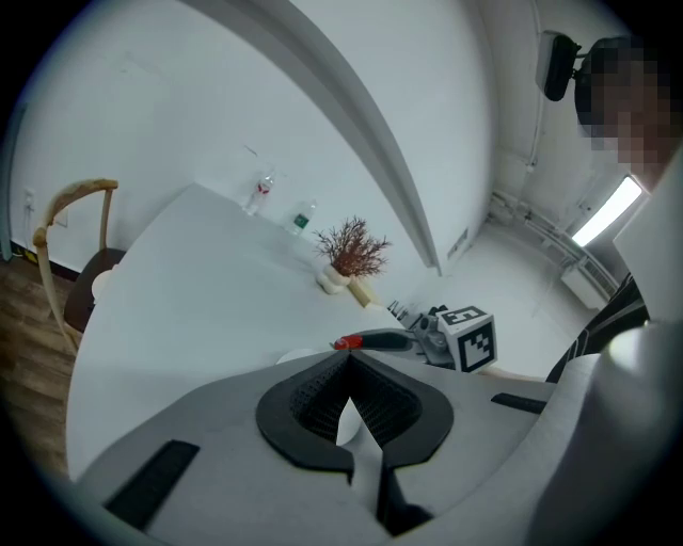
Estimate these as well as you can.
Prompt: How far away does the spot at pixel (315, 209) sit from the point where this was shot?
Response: Seen from the camera, the spot at pixel (315, 209) lies at a depth of 862 millimetres.

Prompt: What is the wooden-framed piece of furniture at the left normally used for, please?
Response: Sitting on

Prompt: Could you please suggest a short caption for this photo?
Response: Gripper view of a white table

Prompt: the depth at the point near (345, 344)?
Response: The distance from the camera to the point near (345, 344) is 202 millimetres.

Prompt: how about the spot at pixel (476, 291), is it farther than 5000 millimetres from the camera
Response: No

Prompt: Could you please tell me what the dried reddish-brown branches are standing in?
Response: A white vase

